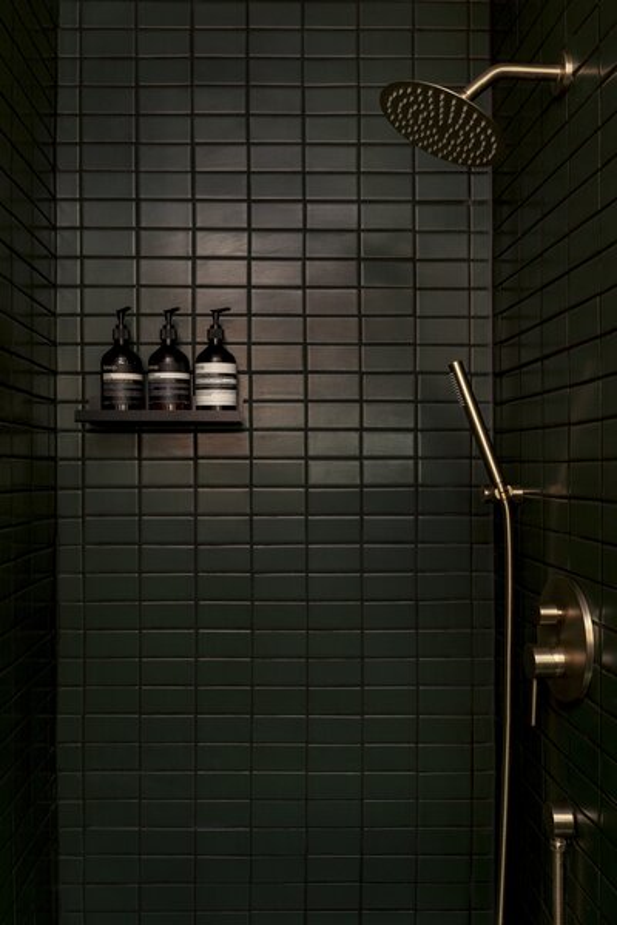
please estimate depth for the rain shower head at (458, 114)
Around 1.77 metres.

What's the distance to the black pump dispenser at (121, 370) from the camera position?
Somewhere near 2.23 metres.

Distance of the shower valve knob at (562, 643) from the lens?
Roughly 1.88 metres from the viewpoint.

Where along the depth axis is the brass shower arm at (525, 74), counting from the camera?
Approximately 1.88 metres.

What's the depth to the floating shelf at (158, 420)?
2.19 metres from the camera.

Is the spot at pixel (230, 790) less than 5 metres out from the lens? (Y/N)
Y

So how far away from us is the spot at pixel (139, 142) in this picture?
Close to 2.33 metres.

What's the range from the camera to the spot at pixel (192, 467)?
Approximately 2.33 metres.

